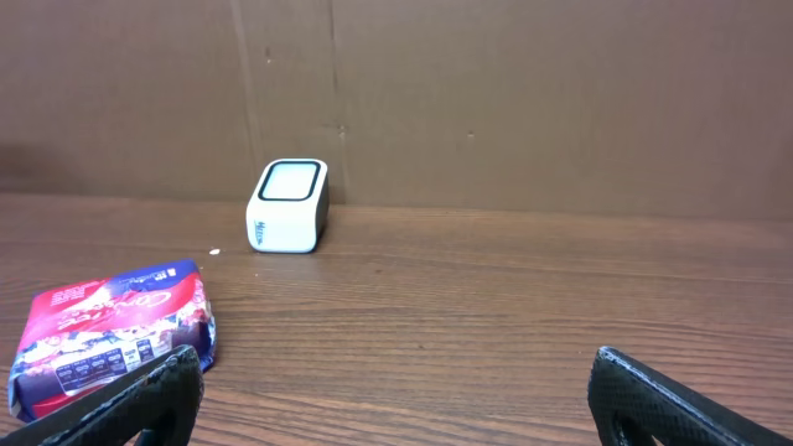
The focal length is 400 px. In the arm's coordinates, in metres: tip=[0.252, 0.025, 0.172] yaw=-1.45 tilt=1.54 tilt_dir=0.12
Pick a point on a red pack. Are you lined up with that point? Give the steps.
Red pack: pixel (105, 322)
Spot straight below the gripper: below the image
Offset right in the image ≈ -0.224 m
Offset up in the image ≈ 0.168 m
Image right, in the arm's axes = (cos(yaw), sin(yaw)) = (cos(-1.45), sin(-1.45)) = (0.121, -0.993)
Image up, in the arm's axes = (-sin(yaw), cos(yaw)) = (0.993, 0.121)
Move = offset right × image right + offset up × image up = -0.224 × (0.121, -0.993) + 0.168 × (0.993, 0.121) = (0.140, 0.243) m
Goal = tip + move = (0.252, 0.025) + (0.140, 0.243) = (0.392, 0.268) m
Length of the move = √(0.140² + 0.243²) = 0.280 m
Lined up (within 0.02 m)? 0.280 ≥ 0.02, so no
